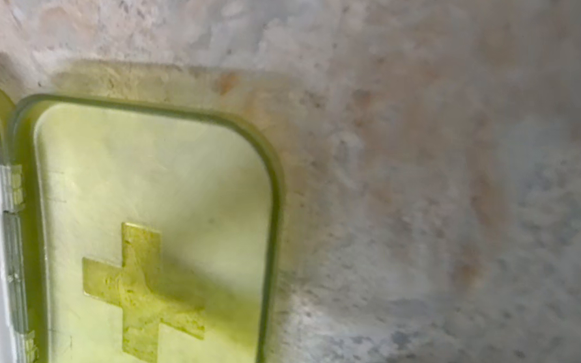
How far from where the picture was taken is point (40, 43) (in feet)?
0.326

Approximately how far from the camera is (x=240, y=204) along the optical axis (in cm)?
10.0

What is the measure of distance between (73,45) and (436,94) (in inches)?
3.11

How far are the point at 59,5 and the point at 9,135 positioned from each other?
3.6 cm

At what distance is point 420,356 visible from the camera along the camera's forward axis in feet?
0.333

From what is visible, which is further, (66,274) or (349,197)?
(66,274)

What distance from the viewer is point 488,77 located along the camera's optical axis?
8.5cm

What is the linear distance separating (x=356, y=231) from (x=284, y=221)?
1.4 centimetres

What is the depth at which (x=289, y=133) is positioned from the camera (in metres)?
0.094

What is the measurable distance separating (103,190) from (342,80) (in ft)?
0.209

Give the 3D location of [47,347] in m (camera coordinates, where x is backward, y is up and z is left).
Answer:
(-0.128, -0.051, 0.078)

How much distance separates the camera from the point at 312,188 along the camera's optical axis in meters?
0.096

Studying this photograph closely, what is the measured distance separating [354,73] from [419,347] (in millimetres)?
53

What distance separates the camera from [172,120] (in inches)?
3.86

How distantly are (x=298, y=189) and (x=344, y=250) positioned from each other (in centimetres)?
1.5

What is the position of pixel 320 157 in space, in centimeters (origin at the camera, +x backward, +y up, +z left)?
(-9.4, 0.4, -0.5)

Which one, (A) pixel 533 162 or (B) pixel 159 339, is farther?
(B) pixel 159 339

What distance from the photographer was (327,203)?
0.316ft

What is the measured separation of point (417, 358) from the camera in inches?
4.01

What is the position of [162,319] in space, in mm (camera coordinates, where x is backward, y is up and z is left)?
(-114, -35, 34)
